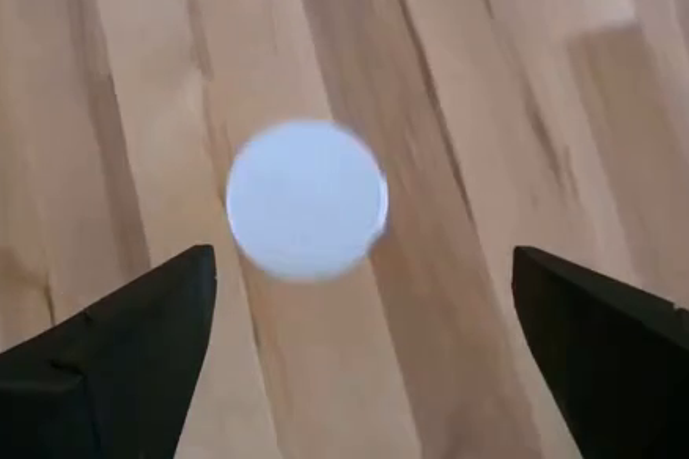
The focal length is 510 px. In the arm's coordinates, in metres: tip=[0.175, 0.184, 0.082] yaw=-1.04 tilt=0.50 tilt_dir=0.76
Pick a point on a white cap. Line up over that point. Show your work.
White cap: pixel (305, 181)
Going straight down, the gripper lands at: (380, 254)
Error right in the image ~ -0.020 m
Error up in the image ~ 0.021 m
Image right, in the arm's axes = (cos(yaw), sin(yaw)) = (cos(-1.04), sin(-1.04)) = (0.506, -0.862)
Image up, in the arm's axes = (-sin(yaw), cos(yaw)) = (0.862, 0.506)
Move = error right * image right + error up * image up = -0.020 * (0.506, -0.862) + 0.021 * (0.862, 0.506) = (0.008, 0.028) m
New position = tip + move = (0.175, 0.184) + (0.008, 0.028) = (0.183, 0.212) m
Distance to move = sqrt(0.008**2 + 0.028**2) = 0.029 m
Lined up to begin with (within 0.02 m)? 0.029 >= 0.02, so no
